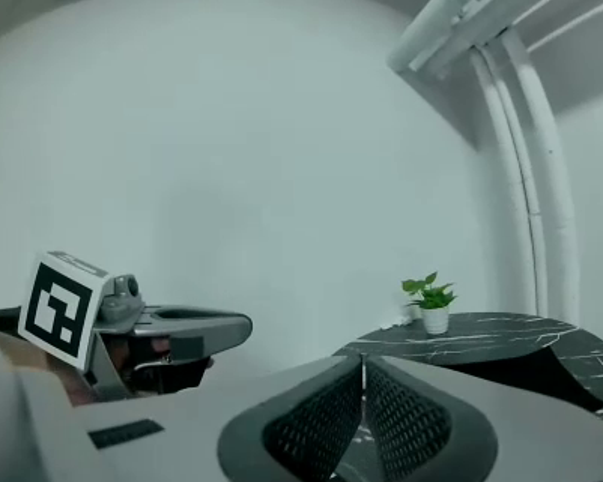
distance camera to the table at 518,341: 402 mm
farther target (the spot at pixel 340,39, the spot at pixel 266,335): the spot at pixel 340,39
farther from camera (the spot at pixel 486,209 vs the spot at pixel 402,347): the spot at pixel 486,209
